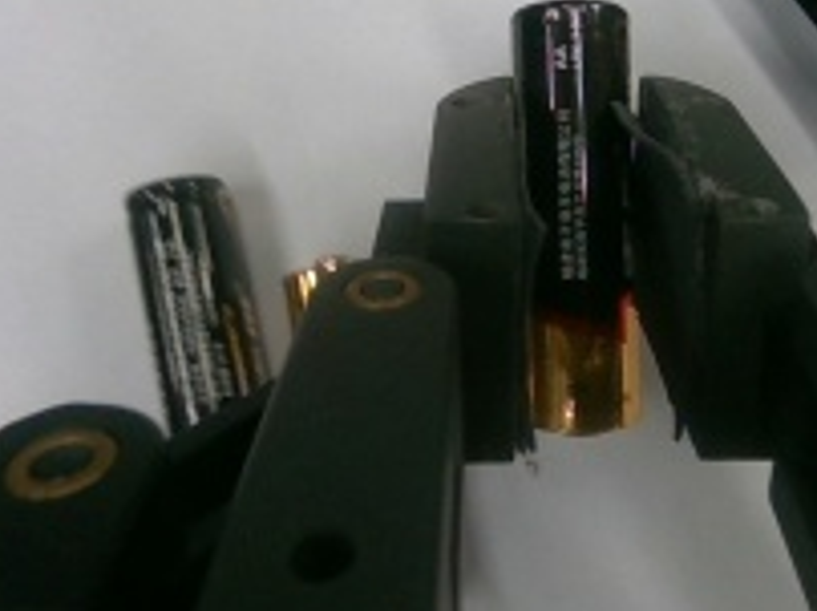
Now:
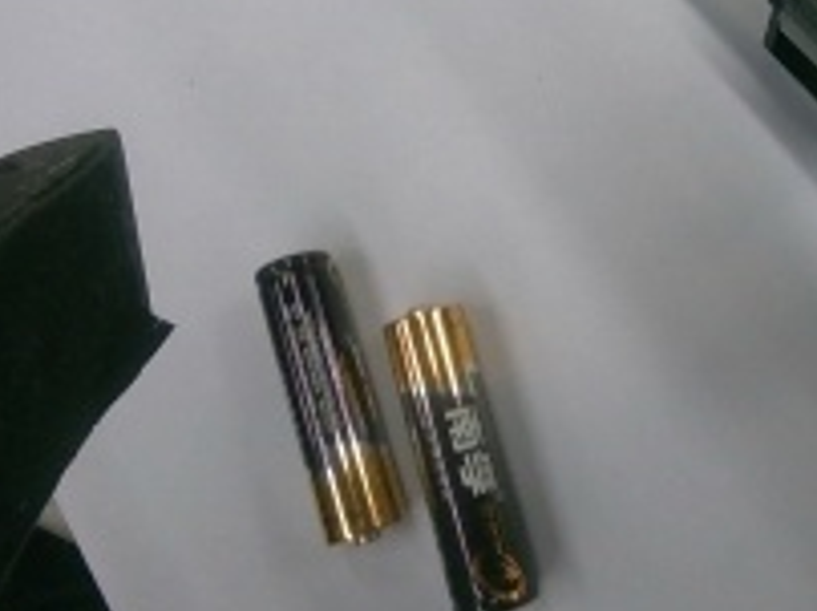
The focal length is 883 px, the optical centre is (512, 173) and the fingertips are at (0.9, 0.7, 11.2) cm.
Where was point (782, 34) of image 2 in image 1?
out of view
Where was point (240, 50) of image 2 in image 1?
out of view
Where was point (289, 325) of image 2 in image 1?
[162, 265]
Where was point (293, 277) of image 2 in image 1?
[173, 205]
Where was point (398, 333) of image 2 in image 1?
[302, 287]
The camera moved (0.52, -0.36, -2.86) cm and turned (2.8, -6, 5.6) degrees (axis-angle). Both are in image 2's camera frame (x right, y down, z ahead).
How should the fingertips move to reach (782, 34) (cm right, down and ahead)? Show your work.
In image 1: out of view, so can't triangulate
Depth ~ 13.9 cm
Right of the camera = (x - centre x) * depth / focal length = (782 - 512) * 13.9 / 883 = 4.3 cm
Down from the camera = (y - centre y) * depth / focal length = (34 - 173) * 13.9 / 883 = -2.2 cm
Offset = (right, down, depth) - fingertips = (4.3, -2.2, 13.9) - (0.9, 0.7, 11.2) = (3.4, -2.9, 2.7) cm
Would the fingertips close on that exact spot? no
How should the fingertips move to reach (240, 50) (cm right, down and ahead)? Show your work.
In image 1: out of view, so can't triangulate
Depth ~ 18.0 cm
Right of the camera = (x - centre x) * depth / focal length = (240 - 512) * 18.0 / 883 = -5.5 cm
Down from the camera = (y - centre y) * depth / focal length = (50 - 173) * 18.0 / 883 = -2.5 cm
Offset = (right, down, depth) - fingertips = (-5.5, -2.5, 18.0) - (0.9, 0.7, 11.2) = (-6.4, -3.2, 6.8) cm
Would the fingertips close on that exact spot? no
